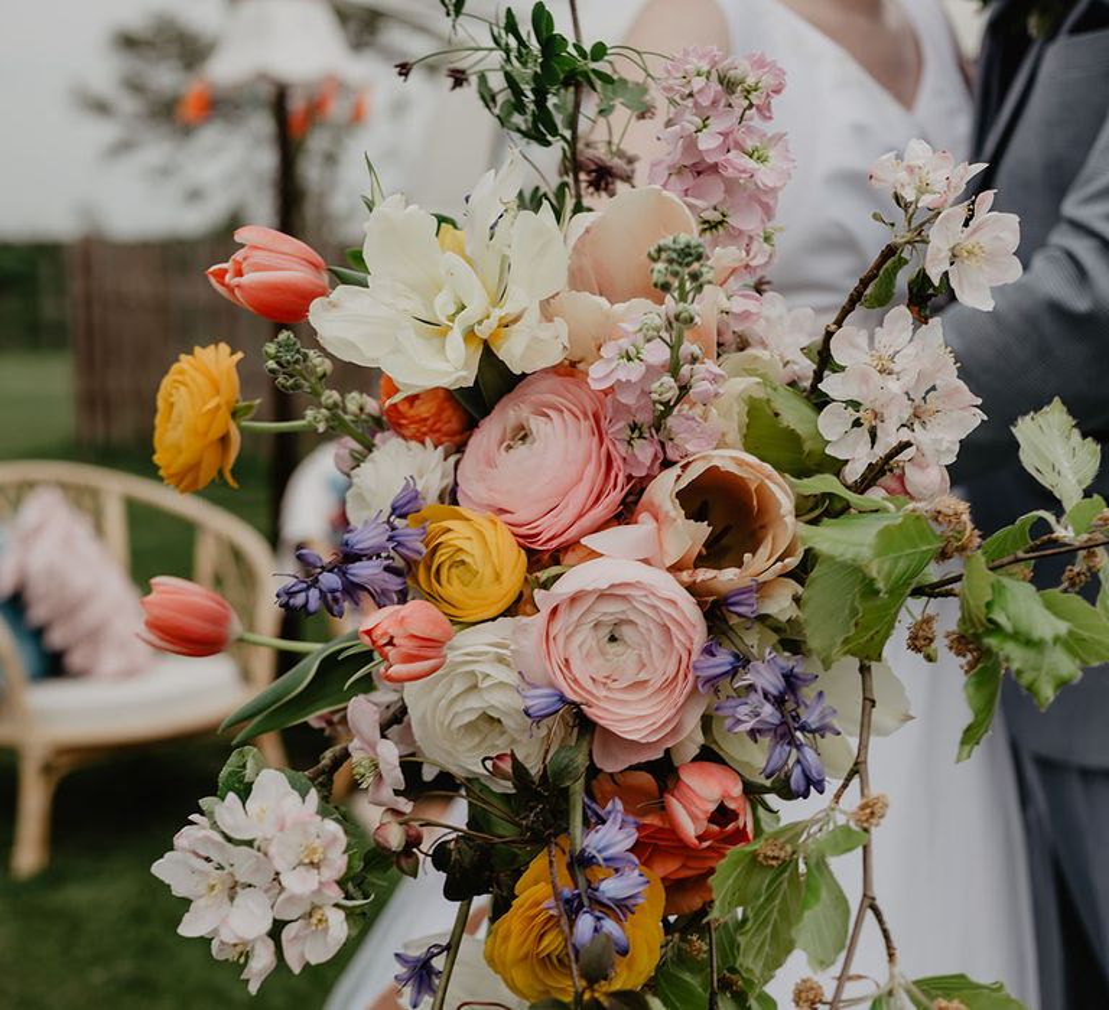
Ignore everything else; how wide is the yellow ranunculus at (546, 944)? ~7.0 cm
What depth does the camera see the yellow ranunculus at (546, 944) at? ~76.9 cm
